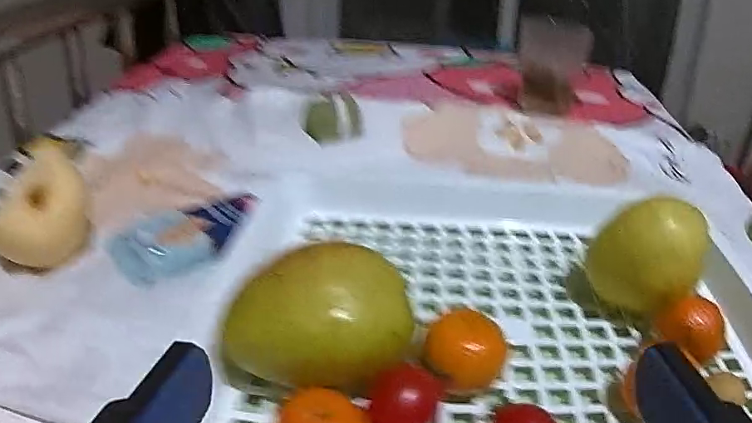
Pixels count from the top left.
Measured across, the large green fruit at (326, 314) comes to 7.5 centimeters.
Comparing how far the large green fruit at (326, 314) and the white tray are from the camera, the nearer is the large green fruit.
